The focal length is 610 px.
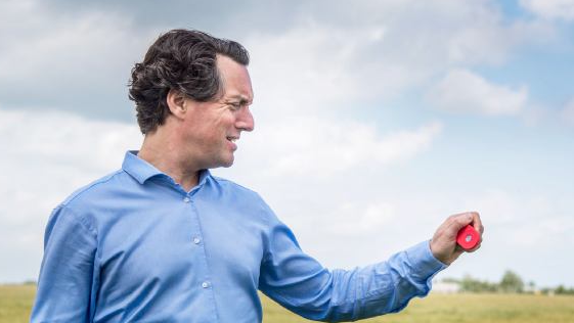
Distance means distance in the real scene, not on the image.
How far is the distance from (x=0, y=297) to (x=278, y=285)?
2720 centimetres

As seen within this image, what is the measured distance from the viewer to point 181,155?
2550 millimetres

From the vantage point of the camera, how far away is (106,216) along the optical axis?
237 cm

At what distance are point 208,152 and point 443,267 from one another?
1119mm

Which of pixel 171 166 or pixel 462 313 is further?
pixel 462 313

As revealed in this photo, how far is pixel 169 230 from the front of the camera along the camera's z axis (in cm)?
240

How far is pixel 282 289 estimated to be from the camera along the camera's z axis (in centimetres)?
284

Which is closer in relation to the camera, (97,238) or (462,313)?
(97,238)

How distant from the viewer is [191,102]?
2533mm

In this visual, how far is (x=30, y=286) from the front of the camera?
4121 cm

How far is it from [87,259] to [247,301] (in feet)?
2.18

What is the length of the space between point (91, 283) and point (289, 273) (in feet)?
2.96

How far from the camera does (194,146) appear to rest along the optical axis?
2.51m

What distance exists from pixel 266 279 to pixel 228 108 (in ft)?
2.80

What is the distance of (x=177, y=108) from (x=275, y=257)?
815 millimetres

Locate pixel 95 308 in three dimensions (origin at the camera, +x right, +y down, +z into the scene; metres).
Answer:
(-0.76, 0.58, 2.39)

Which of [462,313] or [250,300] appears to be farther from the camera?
[462,313]

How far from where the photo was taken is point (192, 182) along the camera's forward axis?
2655mm

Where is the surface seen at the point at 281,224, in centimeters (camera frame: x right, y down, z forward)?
(-2, 30, 287)

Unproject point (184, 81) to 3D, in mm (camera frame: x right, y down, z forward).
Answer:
(-431, -338, 2547)

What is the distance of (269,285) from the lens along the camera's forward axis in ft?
9.37
